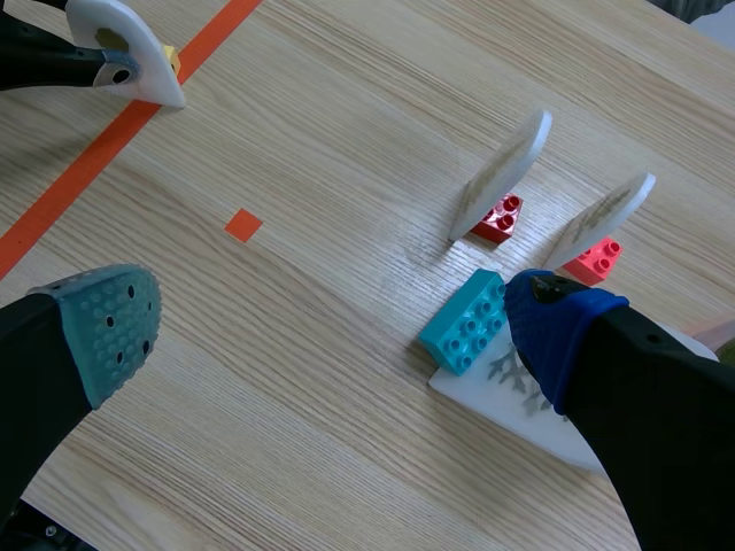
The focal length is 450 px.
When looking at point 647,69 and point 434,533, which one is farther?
point 647,69

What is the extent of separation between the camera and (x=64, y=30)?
0.34 metres

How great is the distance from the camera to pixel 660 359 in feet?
0.22

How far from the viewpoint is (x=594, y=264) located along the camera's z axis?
323mm

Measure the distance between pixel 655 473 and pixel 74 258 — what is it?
33.9 cm

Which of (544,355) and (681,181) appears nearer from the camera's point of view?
(544,355)

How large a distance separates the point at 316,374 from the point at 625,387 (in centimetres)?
24.2

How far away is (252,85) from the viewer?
351 millimetres

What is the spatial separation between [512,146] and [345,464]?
0.22 m

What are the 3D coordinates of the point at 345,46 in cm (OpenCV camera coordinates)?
(-2.4, -18.9, 37.2)

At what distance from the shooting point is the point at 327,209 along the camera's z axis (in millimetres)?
331

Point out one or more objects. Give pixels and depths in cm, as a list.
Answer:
- flat card [517,396]: 25.4 cm

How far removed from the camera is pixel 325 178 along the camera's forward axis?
33.8 centimetres

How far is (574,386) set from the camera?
0.307 feet

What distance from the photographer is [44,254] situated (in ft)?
0.98

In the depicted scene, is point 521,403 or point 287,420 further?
point 287,420

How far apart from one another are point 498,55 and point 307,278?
0.849 feet

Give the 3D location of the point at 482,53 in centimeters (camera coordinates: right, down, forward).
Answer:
(9.4, -19.1, 38.7)
